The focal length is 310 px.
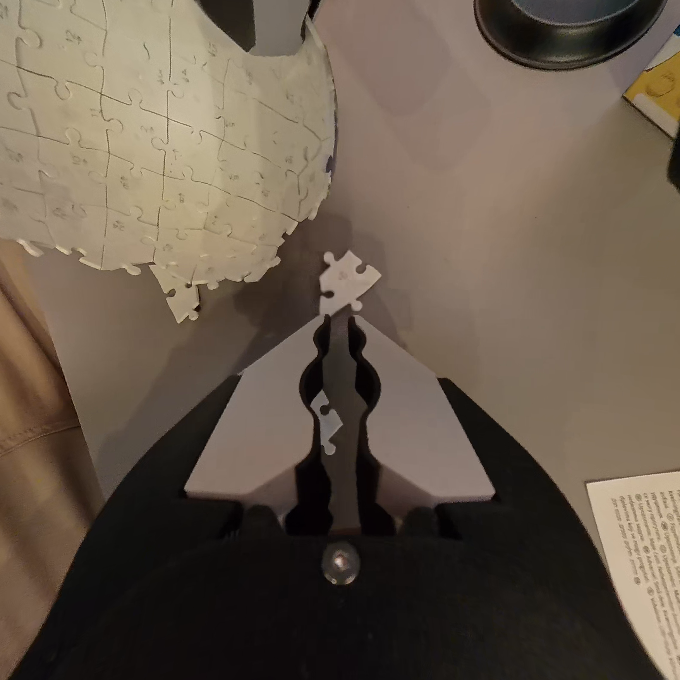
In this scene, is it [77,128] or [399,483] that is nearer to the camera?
[399,483]

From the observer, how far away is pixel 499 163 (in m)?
0.16

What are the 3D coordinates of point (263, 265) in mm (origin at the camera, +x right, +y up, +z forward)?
(-38, 36, 155)

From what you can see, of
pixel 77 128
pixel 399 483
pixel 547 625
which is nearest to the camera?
pixel 547 625

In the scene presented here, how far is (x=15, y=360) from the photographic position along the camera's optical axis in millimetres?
219

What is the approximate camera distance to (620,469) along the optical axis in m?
0.14

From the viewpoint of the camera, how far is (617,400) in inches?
5.57

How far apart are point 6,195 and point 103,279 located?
0.259ft

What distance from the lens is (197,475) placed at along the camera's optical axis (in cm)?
6.6

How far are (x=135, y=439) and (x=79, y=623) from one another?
0.512 feet

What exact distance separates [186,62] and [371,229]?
0.12m

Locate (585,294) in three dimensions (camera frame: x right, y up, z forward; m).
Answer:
(0.117, 0.021, 0.149)

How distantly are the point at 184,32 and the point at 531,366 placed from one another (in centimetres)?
22.0

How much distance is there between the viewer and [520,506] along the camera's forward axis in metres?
0.06

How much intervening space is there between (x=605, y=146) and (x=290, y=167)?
0.508 feet

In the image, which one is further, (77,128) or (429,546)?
(77,128)

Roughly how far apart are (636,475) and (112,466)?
26.7cm

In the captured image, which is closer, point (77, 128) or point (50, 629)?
point (50, 629)

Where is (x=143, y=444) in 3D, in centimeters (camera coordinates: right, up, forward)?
(-11.3, -6.0, 17.7)

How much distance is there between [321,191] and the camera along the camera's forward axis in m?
0.12

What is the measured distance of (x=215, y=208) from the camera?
0.593 ft

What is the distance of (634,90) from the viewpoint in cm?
15.1

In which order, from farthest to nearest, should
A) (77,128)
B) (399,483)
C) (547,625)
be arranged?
(77,128)
(399,483)
(547,625)
